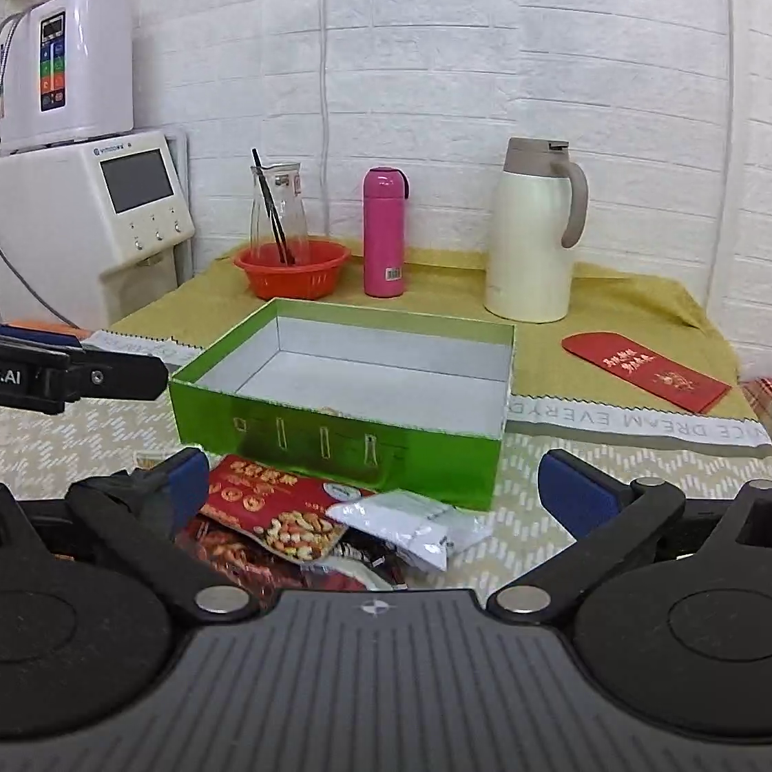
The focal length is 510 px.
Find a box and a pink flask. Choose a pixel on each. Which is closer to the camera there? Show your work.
Box: pixel (380, 400), depth ≈ 52.5 cm
Pink flask: pixel (383, 186), depth ≈ 76.1 cm
Comparison: 52.5 < 76.1
Closer: box
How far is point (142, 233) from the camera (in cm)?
83.0
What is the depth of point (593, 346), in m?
0.64
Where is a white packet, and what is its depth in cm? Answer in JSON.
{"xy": [422, 527], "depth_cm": 29.6}
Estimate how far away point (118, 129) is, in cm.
81.7
